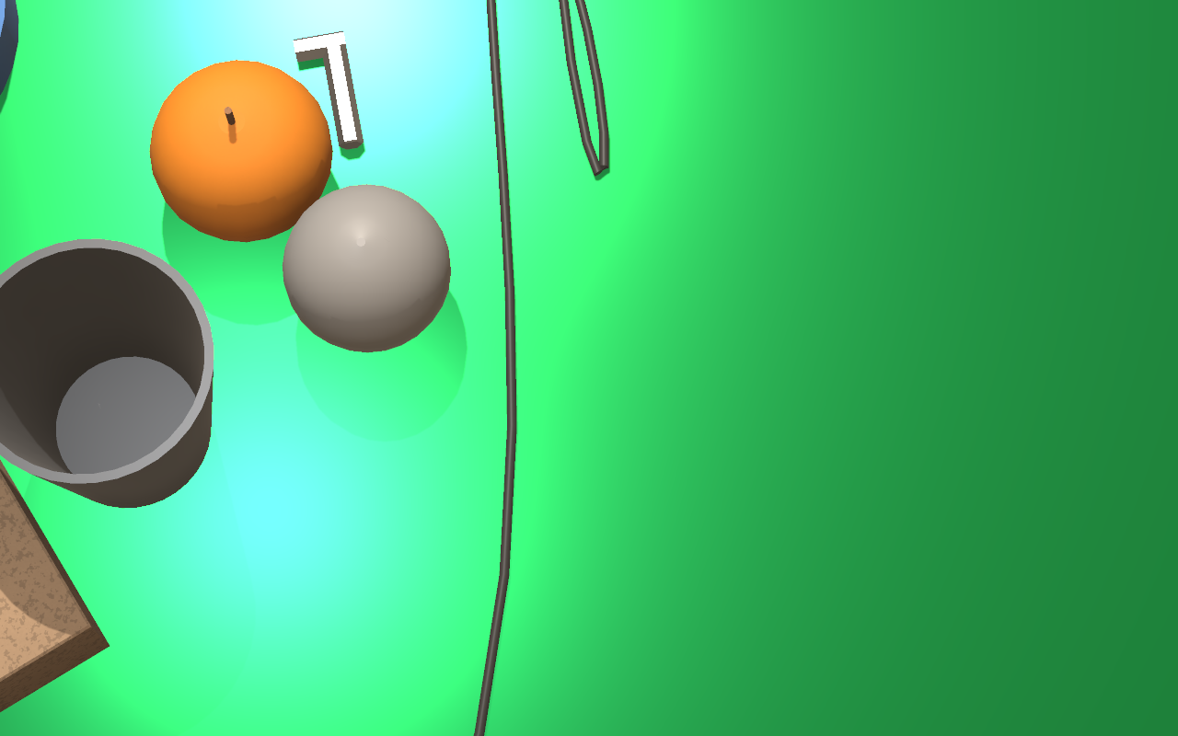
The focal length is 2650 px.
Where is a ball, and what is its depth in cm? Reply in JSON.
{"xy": [366, 268], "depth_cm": 86.9}
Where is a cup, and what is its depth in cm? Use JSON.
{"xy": [104, 372], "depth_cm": 91.2}
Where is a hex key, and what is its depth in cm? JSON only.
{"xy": [336, 83], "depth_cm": 93.7}
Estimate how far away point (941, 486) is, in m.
0.908
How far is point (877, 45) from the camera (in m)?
0.952
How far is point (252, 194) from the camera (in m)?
0.883
